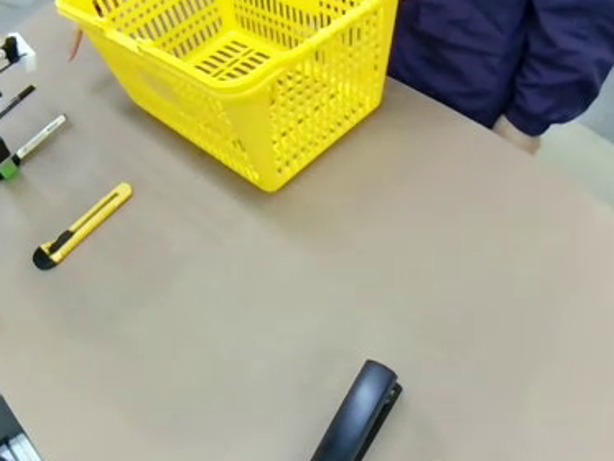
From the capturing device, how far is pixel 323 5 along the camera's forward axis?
2.241ft

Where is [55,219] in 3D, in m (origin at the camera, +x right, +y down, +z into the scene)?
(-0.306, -0.018, 0.686)

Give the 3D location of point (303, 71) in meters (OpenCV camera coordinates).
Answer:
(-0.001, -0.146, 0.538)

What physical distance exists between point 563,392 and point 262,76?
0.38 metres

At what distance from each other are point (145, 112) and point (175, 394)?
1.342ft

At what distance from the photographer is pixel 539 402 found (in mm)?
487

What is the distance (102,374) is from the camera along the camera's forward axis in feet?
1.81

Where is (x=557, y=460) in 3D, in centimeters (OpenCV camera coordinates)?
(21.8, 18.9, 45.4)

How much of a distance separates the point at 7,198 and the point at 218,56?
1.148ft

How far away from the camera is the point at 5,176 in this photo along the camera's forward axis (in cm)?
73.1

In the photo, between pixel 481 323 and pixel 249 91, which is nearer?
pixel 249 91

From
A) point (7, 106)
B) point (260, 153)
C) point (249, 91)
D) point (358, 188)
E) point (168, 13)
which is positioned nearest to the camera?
point (249, 91)

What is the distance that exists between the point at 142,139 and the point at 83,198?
0.11m

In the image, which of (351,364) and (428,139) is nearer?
(351,364)

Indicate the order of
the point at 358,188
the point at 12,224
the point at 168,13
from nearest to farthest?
1. the point at 358,188
2. the point at 12,224
3. the point at 168,13

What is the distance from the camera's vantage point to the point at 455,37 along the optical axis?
0.71 m

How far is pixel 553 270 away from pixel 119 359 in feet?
1.45

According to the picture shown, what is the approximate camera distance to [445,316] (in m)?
0.55

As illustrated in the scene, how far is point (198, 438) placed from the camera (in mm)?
504

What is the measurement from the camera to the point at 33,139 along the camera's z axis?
0.77 m

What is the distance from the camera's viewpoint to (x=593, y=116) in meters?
1.94

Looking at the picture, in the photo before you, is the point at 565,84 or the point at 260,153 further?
the point at 565,84

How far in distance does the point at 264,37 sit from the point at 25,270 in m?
0.45
